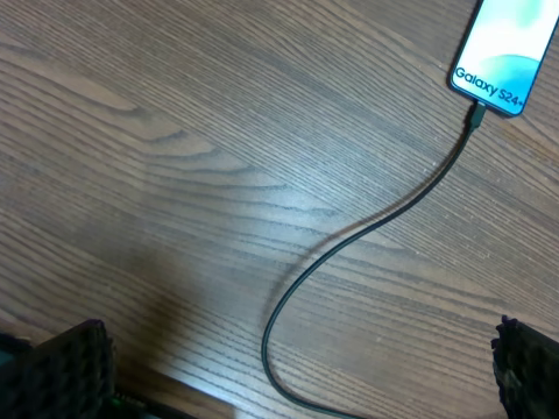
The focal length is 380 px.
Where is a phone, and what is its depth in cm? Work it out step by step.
Position in the image: (508, 40)
Edges: (470, 31), (542, 59)
Span in pixels = sqrt((542 - 470)^2 + (59 - 31)^2) = 77 px
Physical span ≈ 7.2 cm
Distance from the camera = focal length * physical span / span in pixels = 380 * 7.2 / 77 = 35.5 cm
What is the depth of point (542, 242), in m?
0.351
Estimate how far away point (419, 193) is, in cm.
33.5
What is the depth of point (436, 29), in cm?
33.6
